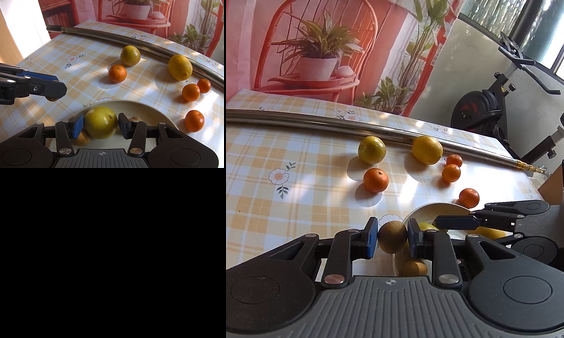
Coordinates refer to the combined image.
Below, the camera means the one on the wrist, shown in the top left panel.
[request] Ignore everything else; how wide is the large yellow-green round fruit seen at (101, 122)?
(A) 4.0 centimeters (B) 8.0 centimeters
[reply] (A) 4.0 centimeters
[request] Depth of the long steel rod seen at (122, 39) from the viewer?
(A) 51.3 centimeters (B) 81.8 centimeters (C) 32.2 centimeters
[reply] (C) 32.2 centimeters
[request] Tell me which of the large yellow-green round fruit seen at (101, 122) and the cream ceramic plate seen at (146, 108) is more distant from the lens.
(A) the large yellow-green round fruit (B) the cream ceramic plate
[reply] (B) the cream ceramic plate
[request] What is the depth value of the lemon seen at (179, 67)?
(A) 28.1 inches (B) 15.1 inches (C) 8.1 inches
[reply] (C) 8.1 inches
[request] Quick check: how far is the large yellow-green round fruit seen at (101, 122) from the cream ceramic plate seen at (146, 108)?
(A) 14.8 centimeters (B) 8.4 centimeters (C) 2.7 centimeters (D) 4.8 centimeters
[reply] (B) 8.4 centimeters
